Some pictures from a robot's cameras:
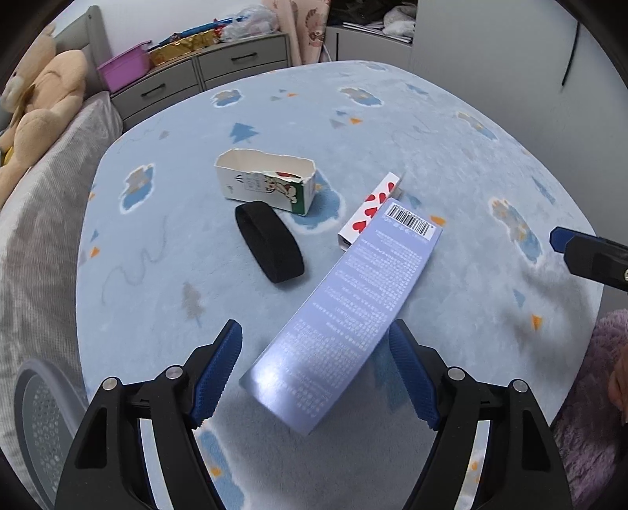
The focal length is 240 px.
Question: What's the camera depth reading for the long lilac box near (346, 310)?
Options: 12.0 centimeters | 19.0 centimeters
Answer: 12.0 centimeters

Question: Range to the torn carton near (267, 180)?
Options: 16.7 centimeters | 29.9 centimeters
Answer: 16.7 centimeters

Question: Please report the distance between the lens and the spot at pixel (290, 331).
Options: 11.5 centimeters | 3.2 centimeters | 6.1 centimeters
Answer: 11.5 centimeters

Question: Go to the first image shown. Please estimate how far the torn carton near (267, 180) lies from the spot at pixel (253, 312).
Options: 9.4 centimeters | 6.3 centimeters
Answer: 9.4 centimeters

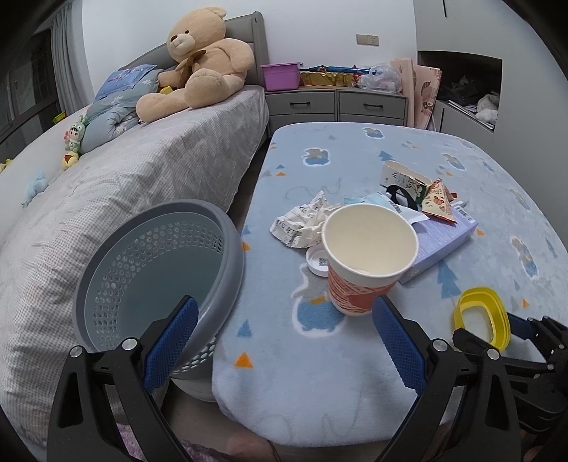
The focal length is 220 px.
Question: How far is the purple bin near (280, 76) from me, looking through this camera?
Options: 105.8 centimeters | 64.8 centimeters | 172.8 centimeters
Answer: 105.8 centimeters

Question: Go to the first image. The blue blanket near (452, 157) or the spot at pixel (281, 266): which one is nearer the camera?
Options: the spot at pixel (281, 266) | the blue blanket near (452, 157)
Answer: the spot at pixel (281, 266)

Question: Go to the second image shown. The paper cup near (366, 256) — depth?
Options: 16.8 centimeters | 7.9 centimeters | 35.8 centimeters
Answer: 16.8 centimeters

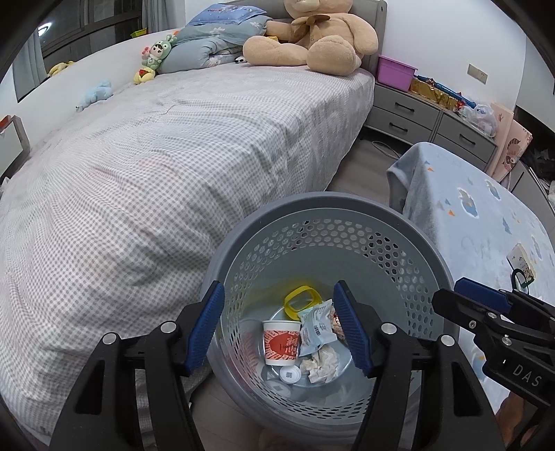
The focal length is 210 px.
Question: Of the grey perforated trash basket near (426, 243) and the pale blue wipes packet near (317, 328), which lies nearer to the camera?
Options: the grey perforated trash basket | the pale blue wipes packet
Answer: the grey perforated trash basket

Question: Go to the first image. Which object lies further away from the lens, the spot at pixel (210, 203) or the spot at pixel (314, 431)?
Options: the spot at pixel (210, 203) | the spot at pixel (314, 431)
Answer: the spot at pixel (210, 203)

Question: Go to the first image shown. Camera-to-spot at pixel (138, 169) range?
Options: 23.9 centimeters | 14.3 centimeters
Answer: 23.9 centimeters

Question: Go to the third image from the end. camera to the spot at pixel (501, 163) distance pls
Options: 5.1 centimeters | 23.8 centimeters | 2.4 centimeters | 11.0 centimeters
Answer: 23.8 centimeters

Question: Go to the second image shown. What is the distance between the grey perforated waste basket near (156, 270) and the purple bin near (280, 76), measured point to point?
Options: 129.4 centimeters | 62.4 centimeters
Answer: 129.4 centimeters

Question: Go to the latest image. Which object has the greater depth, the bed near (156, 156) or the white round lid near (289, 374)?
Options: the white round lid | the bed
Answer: the white round lid

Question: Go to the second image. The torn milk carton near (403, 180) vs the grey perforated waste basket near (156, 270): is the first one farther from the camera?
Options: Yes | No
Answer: No

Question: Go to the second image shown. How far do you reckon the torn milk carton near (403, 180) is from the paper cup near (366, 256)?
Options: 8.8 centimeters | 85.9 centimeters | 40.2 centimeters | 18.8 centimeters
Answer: 18.8 centimeters

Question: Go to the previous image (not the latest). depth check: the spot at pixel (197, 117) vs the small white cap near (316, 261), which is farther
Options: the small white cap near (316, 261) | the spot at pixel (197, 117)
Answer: the spot at pixel (197, 117)

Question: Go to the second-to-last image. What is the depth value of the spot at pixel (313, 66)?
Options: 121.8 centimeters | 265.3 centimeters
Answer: 121.8 centimeters

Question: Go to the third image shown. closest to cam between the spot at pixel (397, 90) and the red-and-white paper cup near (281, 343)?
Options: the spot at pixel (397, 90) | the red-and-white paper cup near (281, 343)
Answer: the red-and-white paper cup near (281, 343)

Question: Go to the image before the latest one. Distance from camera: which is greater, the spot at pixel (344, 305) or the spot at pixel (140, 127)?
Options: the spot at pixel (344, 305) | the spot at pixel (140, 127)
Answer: the spot at pixel (140, 127)

